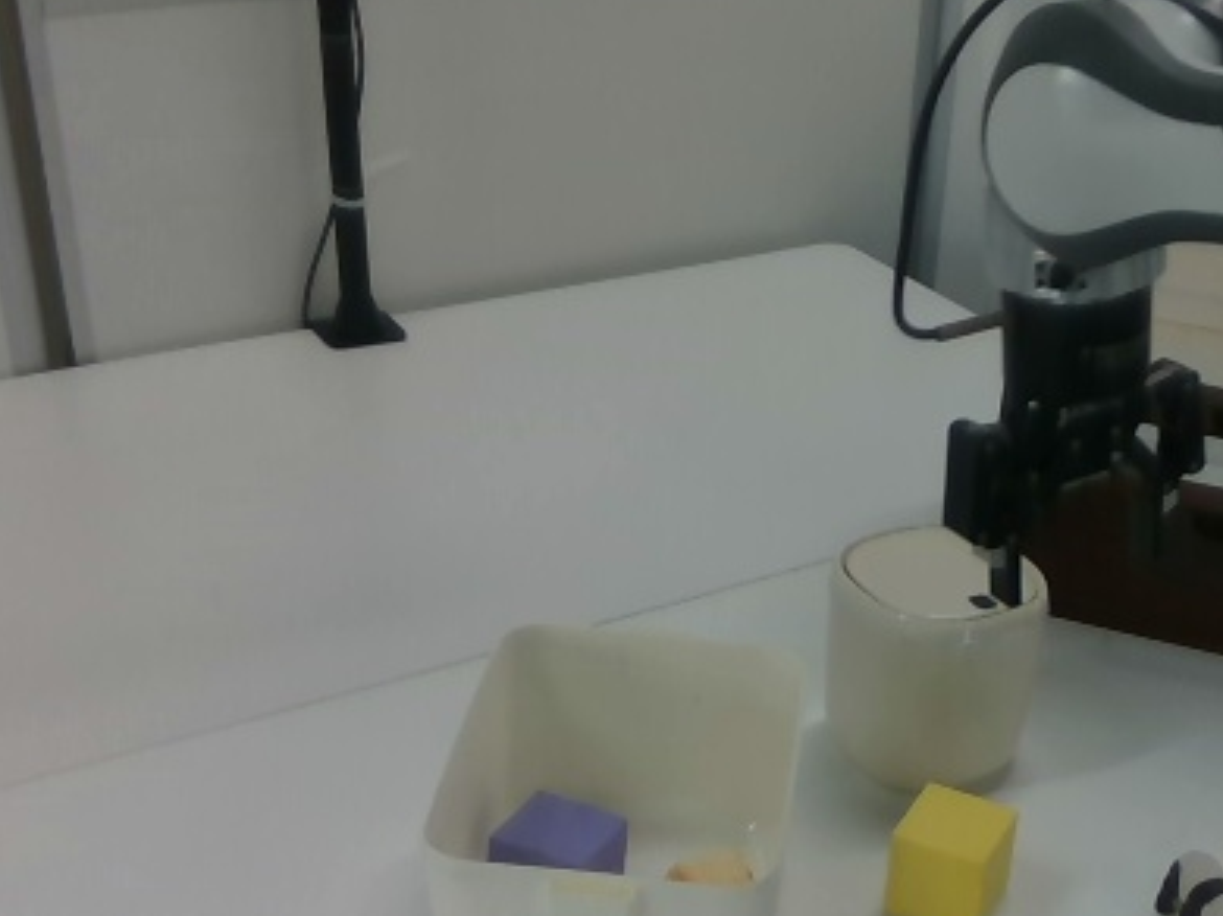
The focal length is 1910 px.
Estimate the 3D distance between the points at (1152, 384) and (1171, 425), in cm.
3.3
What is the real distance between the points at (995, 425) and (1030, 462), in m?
0.029
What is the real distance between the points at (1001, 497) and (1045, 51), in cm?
28.4
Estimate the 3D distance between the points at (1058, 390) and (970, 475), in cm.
6.0
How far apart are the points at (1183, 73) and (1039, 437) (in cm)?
25.9
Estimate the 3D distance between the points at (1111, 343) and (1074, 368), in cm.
2.1
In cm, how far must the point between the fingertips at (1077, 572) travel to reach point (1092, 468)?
6.6
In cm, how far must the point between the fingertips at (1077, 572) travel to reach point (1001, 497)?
6.9
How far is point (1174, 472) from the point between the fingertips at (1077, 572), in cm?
7.4
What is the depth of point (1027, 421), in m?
0.951
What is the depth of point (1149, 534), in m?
1.034
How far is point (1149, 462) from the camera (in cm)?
99.4
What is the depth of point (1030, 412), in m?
0.950
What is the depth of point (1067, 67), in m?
0.735
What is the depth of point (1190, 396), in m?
0.994
